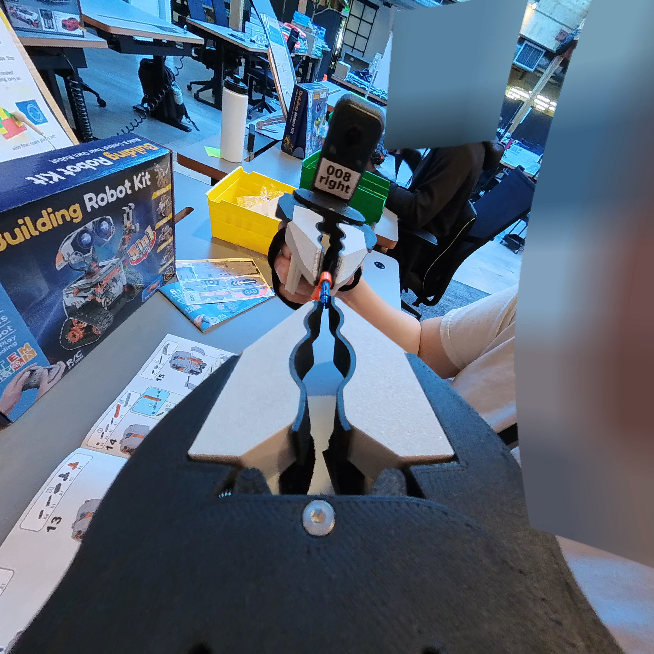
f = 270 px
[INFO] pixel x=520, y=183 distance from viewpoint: 119.2 centimetres
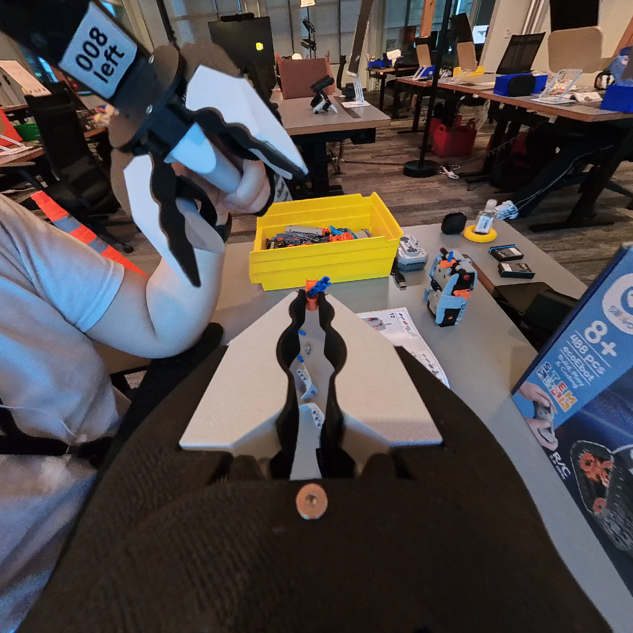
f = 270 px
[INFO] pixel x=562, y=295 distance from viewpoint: 39.8 centimetres
